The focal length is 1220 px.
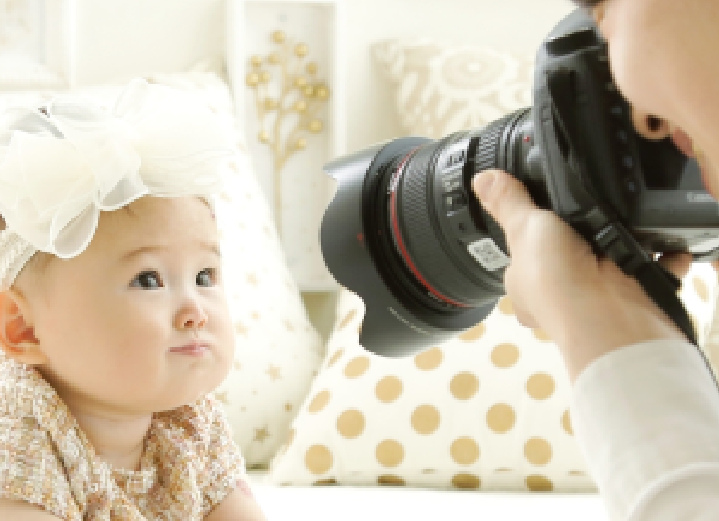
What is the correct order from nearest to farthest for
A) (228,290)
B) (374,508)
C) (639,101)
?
(639,101) < (374,508) < (228,290)

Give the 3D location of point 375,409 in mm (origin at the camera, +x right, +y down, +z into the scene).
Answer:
(21, 202, 1667)

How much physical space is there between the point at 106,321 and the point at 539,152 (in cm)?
44

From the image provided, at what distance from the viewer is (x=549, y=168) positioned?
0.70 metres

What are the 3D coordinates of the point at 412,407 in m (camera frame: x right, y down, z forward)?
(0.07, 0.20, 1.66)

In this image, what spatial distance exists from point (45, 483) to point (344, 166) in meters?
0.35

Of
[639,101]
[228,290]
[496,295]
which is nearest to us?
[639,101]

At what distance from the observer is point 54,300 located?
1.01 meters

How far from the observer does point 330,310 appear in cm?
226

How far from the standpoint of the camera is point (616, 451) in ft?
1.89

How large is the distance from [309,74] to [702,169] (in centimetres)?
163

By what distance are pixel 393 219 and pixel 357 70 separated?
135cm

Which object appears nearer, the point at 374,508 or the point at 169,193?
the point at 169,193

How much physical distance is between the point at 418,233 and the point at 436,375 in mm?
801

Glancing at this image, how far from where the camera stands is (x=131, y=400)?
1.02 metres

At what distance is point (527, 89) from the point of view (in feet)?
6.67

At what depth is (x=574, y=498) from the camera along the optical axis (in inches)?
62.5

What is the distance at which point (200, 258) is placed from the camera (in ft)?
3.48

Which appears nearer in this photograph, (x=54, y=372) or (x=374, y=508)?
(x=54, y=372)

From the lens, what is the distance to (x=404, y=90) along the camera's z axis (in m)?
2.14

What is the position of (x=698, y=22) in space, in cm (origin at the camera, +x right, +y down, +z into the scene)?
(15, -11, 57)

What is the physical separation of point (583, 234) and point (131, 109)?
54 centimetres

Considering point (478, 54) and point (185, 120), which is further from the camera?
point (478, 54)
